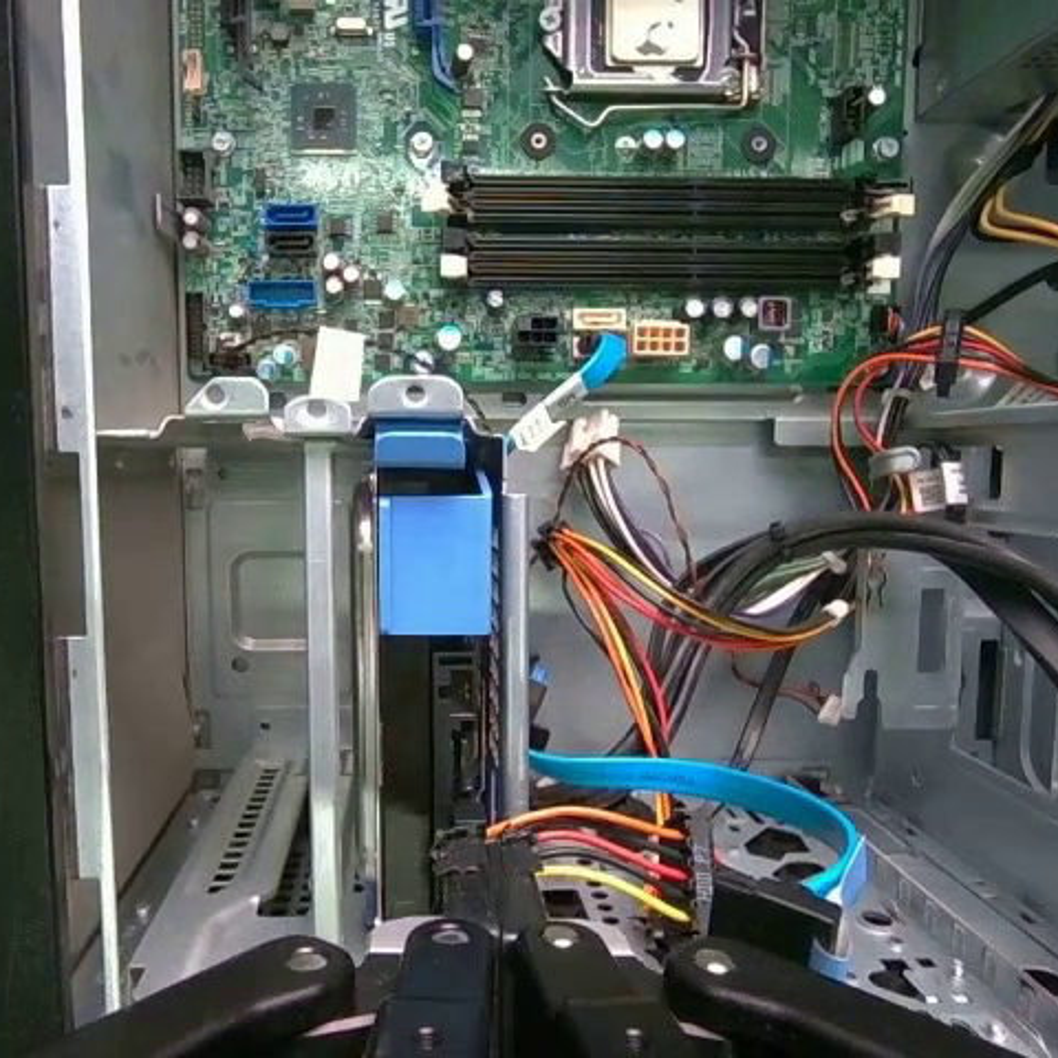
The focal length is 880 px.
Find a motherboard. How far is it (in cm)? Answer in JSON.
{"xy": [479, 186], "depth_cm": 29.1}
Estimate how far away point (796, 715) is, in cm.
33.1
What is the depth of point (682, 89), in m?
0.290
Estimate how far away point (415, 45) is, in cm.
29.2
